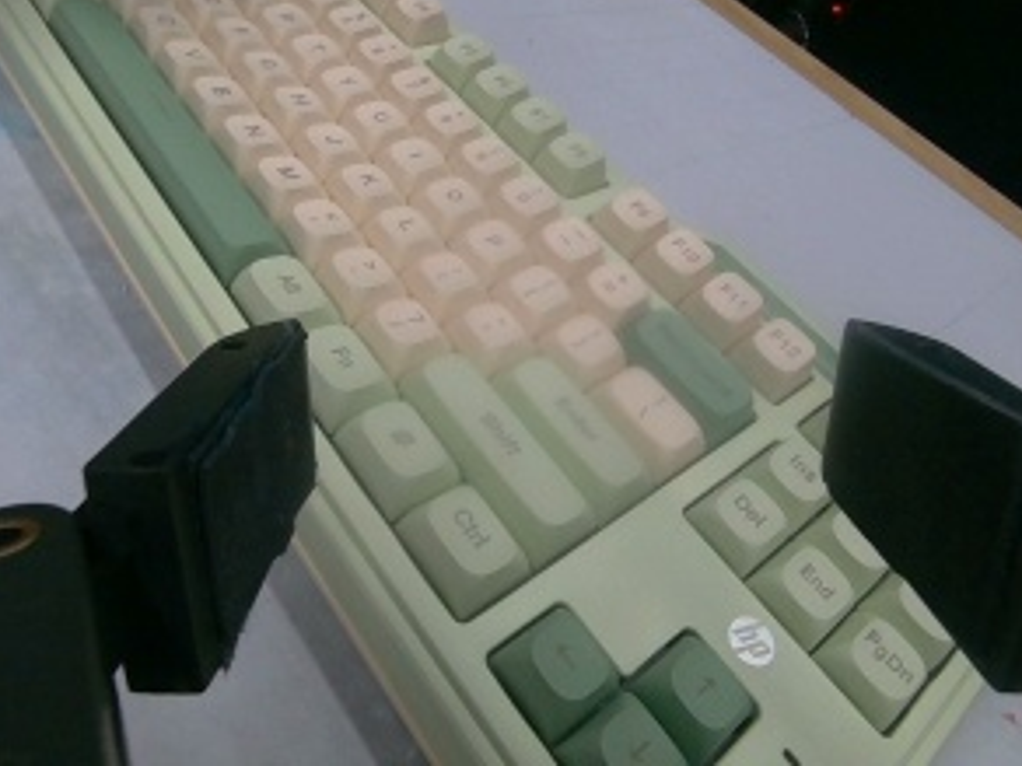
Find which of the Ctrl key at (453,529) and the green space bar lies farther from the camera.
green space bar
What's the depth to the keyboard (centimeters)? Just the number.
15.1
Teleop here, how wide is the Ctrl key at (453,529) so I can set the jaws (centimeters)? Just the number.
1.6
